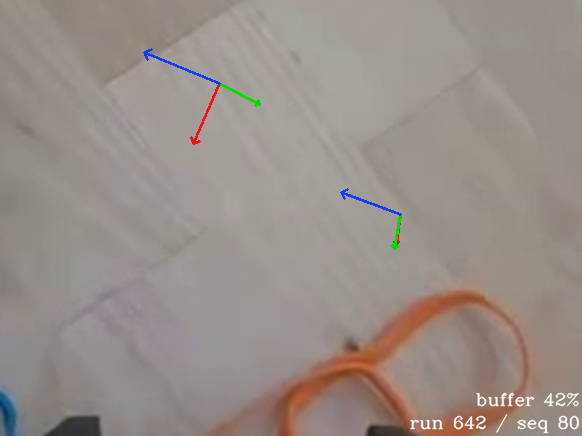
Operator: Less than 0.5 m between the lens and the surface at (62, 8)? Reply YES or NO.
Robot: YES
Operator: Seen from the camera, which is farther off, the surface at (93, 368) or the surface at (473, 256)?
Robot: the surface at (473, 256)
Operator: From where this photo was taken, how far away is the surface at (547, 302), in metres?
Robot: 0.230 m
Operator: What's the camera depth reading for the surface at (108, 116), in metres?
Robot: 0.211 m
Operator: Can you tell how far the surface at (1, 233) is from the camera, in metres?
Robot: 0.194 m
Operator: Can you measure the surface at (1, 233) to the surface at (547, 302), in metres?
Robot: 0.143 m
